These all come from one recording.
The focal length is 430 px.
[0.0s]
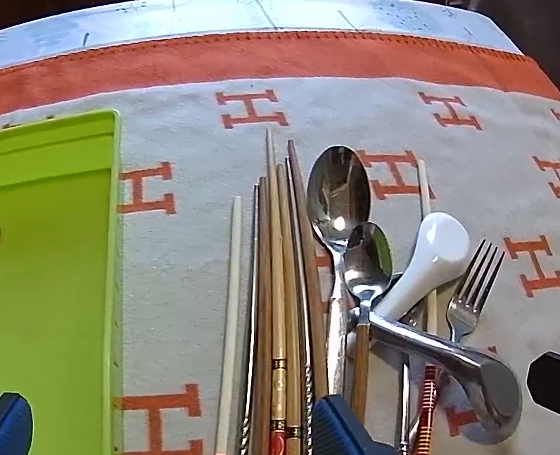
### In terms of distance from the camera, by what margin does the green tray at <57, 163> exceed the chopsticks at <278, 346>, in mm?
It's 45 mm farther away.

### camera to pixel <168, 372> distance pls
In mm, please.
It's roughly 201 mm from the lens.

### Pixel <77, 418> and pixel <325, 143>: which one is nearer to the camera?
Pixel <77, 418> sits closer.

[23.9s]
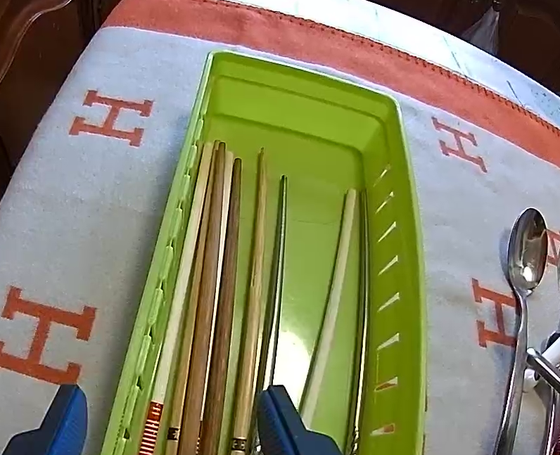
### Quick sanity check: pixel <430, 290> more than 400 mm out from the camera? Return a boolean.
false

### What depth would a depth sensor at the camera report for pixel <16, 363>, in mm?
The depth is 159 mm.

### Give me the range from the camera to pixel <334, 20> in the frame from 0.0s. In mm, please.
About 423 mm.

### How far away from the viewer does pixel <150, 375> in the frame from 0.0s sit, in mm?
Estimated at 199 mm.

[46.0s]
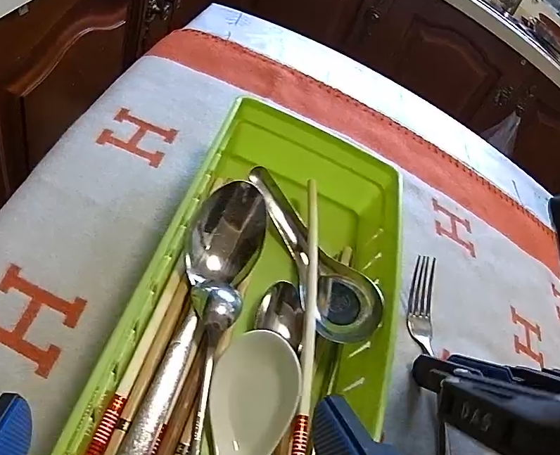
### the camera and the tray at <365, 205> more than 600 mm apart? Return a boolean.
false

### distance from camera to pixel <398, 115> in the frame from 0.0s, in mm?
That's 331 mm.

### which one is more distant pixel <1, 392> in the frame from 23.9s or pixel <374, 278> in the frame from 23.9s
It's pixel <374, 278> in the frame from 23.9s.

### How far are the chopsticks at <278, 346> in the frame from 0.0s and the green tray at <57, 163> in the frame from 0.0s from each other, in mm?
I'd say 182 mm.

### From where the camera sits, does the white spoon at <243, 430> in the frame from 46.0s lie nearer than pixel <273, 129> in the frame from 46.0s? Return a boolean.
true

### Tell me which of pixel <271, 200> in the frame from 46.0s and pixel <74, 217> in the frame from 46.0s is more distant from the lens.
It would be pixel <271, 200> in the frame from 46.0s.

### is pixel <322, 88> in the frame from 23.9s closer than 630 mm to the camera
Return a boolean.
true

